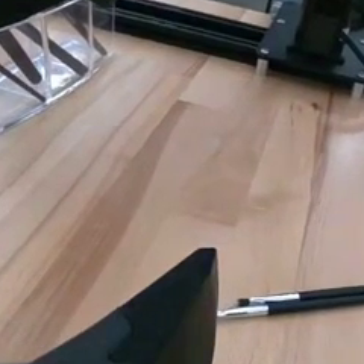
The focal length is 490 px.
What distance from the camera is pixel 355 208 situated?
1.189ft

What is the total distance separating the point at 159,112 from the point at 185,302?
0.378 meters

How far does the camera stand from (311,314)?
28.1 centimetres

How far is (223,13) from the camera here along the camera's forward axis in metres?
0.645

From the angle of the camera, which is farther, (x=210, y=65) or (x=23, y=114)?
(x=210, y=65)

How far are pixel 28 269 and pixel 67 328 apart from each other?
48mm

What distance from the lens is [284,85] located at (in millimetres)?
516

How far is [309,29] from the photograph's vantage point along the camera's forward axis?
1.683 feet

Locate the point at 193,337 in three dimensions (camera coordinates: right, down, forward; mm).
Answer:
(2, 26, 81)

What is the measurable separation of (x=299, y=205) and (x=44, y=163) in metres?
0.189

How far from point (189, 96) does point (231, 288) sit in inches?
9.26

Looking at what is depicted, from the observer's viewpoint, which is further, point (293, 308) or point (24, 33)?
point (24, 33)

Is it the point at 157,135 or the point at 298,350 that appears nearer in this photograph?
the point at 298,350

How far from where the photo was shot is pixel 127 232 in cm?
32.4

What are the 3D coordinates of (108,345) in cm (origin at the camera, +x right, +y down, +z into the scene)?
(-0.9, 2.2, 6.7)

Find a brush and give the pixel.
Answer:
(296,301)

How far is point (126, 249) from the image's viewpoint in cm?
31.3

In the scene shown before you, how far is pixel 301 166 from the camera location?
1.315 ft
